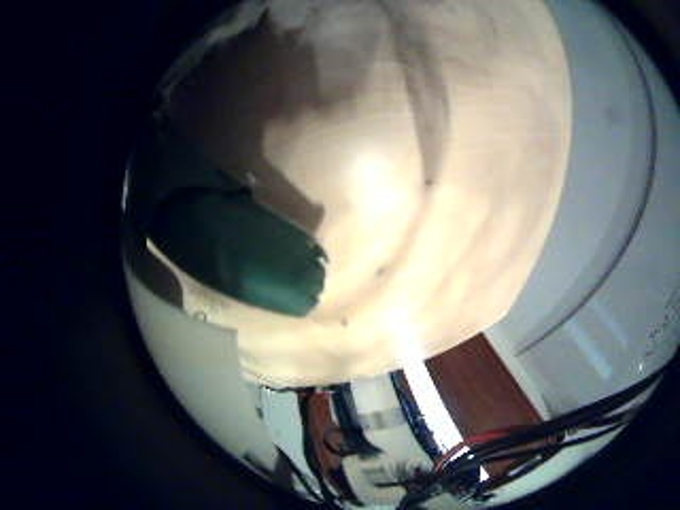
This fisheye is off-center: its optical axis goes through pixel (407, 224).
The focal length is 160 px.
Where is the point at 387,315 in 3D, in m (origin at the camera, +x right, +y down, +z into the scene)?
(-0.017, 0.074, 0.118)

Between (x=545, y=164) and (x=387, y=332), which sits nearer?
(x=545, y=164)

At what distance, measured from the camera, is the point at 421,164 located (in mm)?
68

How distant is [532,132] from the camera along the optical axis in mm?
80

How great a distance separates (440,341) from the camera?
0.673ft

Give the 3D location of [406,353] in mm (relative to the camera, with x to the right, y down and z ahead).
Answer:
(-2, 185, 188)

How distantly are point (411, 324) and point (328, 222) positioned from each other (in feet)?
0.42

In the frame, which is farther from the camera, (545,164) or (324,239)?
(545,164)

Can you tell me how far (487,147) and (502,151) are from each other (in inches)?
0.52

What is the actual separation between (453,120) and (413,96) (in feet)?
0.07

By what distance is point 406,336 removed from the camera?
0.15 metres

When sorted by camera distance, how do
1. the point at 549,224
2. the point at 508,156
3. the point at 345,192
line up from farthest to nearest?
the point at 549,224, the point at 508,156, the point at 345,192

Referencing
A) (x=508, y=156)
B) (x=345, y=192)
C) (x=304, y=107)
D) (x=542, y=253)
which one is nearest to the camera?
(x=304, y=107)

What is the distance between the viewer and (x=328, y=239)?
0.07 m

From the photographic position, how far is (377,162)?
0.06 m

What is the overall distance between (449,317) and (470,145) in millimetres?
173

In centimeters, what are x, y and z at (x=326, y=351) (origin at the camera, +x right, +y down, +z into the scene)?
(-8.4, 13.0, 12.3)

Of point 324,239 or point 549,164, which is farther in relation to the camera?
point 549,164

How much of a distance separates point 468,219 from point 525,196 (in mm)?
61

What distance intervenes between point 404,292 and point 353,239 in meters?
0.06

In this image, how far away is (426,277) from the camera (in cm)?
10.9

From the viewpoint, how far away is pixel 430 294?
122mm

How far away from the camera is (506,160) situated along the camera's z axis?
0.275 feet
